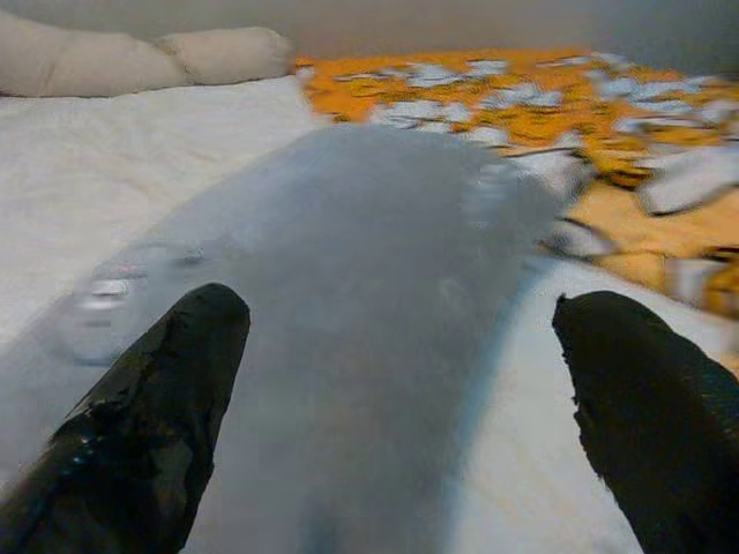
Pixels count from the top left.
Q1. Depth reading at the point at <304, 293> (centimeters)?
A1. ~21.5 cm

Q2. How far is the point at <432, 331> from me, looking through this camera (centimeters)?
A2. ~22.7 cm

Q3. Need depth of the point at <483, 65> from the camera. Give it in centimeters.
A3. ~113.5 cm

